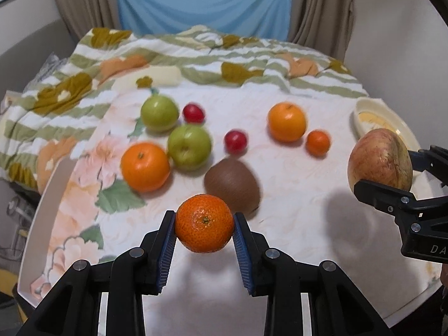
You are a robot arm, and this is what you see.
Which one is physically more compact, the small orange mandarin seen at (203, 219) or the apple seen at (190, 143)?
A) the apple
B) the small orange mandarin
B
The apple is where the small orange mandarin needs to go. Does it have to move closer to the camera or farther from the camera?
A) closer
B) farther
B
Relative to the small orange mandarin, is the apple up or down in the image?
A) down
B) up
B
